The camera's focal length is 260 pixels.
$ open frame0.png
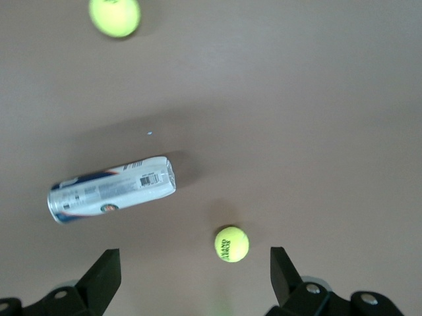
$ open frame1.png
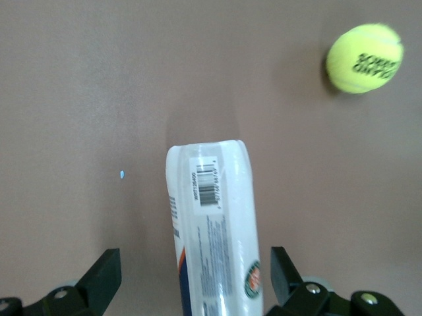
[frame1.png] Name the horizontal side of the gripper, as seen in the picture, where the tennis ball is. Right
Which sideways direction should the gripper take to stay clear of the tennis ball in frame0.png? Right
